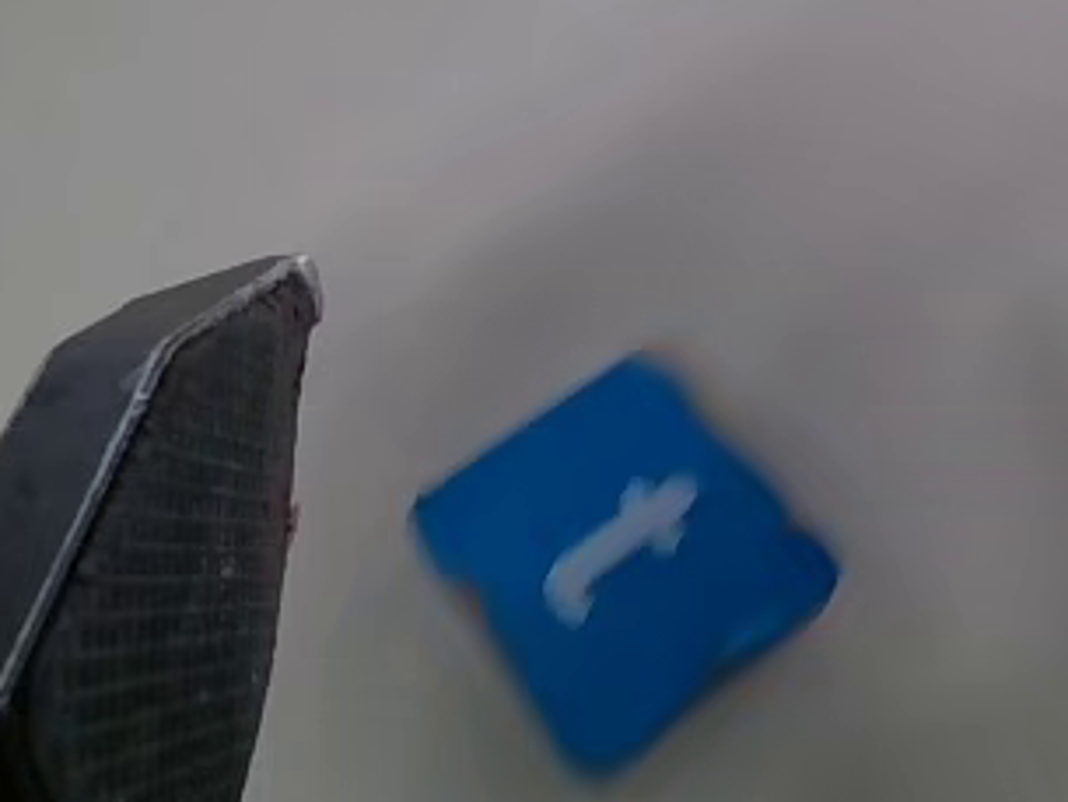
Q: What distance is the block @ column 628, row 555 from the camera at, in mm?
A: Around 127 millimeters
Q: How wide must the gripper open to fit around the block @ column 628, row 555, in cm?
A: Around 2.9 centimeters
